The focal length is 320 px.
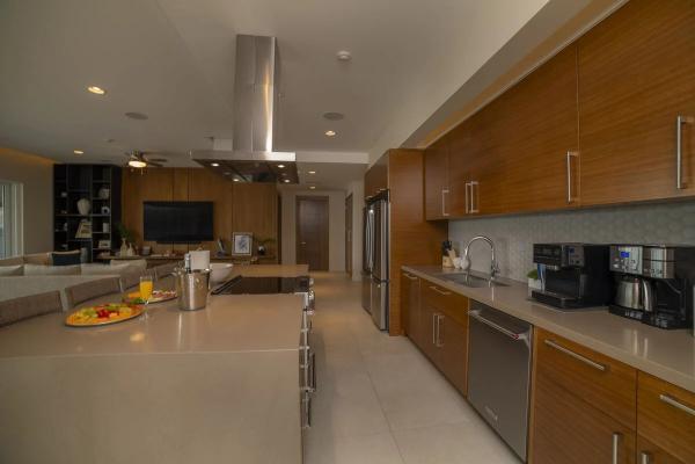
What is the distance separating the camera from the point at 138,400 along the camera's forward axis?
3.63 feet

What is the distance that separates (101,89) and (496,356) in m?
3.96

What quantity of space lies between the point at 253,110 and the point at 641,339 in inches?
95.8

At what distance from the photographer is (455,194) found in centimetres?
286

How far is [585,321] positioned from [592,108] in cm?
96

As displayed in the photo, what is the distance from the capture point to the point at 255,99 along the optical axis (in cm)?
226

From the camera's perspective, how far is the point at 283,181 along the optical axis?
2.82 m

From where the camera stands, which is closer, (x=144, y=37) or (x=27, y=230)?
(x=144, y=37)

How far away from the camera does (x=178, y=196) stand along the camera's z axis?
653 centimetres

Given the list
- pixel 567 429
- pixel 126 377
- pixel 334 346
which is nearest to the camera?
pixel 126 377

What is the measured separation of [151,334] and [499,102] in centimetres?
242

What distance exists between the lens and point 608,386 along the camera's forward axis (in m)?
1.15

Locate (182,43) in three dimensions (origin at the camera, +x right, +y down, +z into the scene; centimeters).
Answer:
(-118, -134, 227)

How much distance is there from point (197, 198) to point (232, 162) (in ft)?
16.2

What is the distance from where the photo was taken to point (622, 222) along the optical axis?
1.72m

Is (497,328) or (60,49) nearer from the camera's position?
(497,328)

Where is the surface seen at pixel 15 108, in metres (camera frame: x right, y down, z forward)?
(-3.60, -1.34, 3.46)

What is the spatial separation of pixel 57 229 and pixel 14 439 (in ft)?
22.2

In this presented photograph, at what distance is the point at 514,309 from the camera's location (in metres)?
1.65

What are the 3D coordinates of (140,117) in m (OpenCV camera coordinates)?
(-2.45, -1.35, 3.77)

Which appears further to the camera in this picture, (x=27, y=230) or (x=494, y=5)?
(x=27, y=230)

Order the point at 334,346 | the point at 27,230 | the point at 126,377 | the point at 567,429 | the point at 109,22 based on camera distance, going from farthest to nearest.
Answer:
the point at 27,230 > the point at 334,346 > the point at 109,22 > the point at 567,429 > the point at 126,377

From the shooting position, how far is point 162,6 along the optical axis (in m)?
1.85
